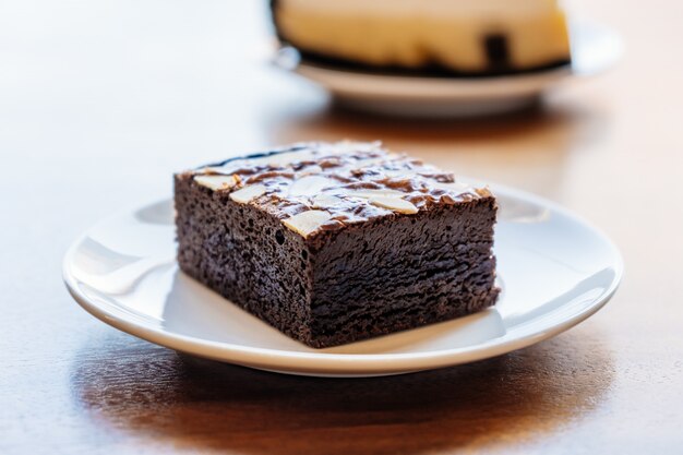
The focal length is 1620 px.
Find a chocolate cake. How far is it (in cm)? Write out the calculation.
Location: (338, 240)
Endpoints: (177, 223), (493, 258)
Size in pixels = √((493 - 177)² + (258 - 223)²) = 318 px
Physical size ≈ 8.7 cm
Distance = focal length · physical size / size in pixels = 1620 · 8.7 / 318 = 44.3 cm
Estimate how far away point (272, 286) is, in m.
0.440
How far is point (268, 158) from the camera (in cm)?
47.7
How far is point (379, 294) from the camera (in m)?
0.436
